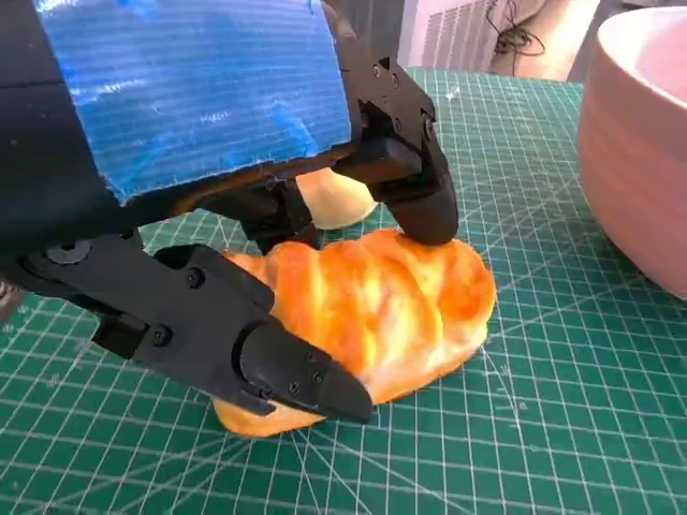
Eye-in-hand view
### please estimate depth for the spot at column 448, row 438
(in centimeters) Roughly is fine.
Depth: 15 centimeters.

### i need the depth for the spot at column 423, row 388
(in centimeters) Roughly is fine.
Around 17 centimeters.

### depth check: the spot at column 505, row 264 beyond the spot at column 370, row 446? (Y/N)
Y

### At what distance from the camera does the spot at column 354, row 204 appear? (in centimeters) Roughly is fine.
About 22 centimeters from the camera.

